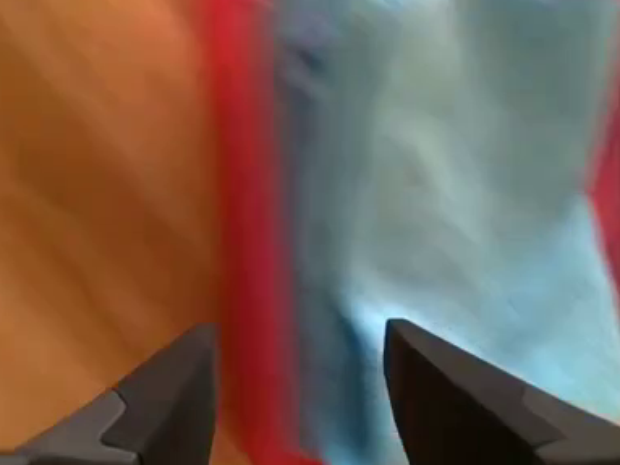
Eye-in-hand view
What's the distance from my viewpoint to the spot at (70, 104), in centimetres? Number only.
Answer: 20.1
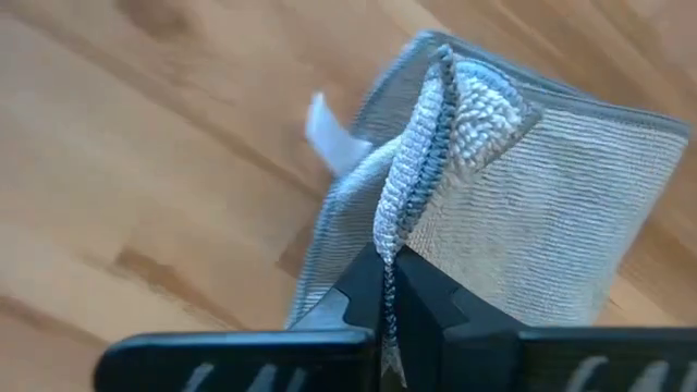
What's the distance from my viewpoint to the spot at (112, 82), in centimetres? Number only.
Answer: 14.3
